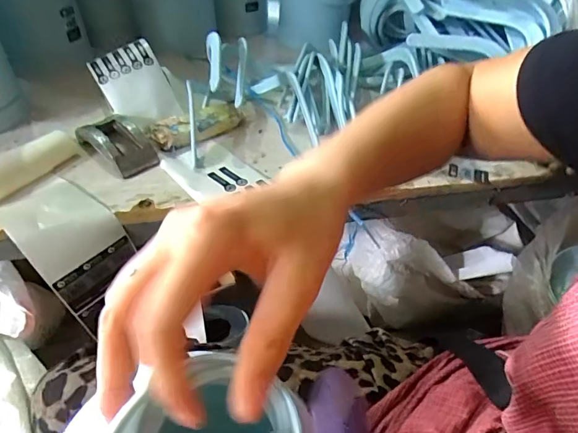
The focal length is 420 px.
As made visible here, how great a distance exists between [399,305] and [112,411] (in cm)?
71.7

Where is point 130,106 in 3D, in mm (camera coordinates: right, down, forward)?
(-252, -174, 665)

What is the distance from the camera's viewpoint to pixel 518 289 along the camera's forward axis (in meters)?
0.652

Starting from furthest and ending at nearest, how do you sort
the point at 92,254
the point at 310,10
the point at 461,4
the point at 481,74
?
the point at 310,10, the point at 461,4, the point at 92,254, the point at 481,74

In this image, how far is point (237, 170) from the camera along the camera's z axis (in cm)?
57.6

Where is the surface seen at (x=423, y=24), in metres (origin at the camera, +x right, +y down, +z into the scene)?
(0.227, -0.324, 0.706)

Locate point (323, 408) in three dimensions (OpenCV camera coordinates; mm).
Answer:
(15, 83, 181)

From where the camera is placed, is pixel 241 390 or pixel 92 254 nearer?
pixel 241 390

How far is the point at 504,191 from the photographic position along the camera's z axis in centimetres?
60.1

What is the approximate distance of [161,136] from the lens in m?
0.587

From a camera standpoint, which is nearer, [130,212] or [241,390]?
[241,390]

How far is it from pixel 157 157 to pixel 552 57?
47.1 cm

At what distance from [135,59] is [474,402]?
0.637m

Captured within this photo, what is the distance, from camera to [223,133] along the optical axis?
63.2cm

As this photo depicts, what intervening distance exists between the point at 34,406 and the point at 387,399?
34.1 cm

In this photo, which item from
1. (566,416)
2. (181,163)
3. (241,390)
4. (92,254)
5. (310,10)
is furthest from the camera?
(310,10)

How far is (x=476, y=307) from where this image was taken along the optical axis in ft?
2.924

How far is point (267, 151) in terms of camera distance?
615 mm

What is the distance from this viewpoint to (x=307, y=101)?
2.192ft

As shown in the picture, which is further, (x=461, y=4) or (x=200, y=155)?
(x=461, y=4)

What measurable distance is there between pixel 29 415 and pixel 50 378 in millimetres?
36

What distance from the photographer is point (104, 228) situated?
0.499 metres

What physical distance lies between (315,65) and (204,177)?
12.02 inches
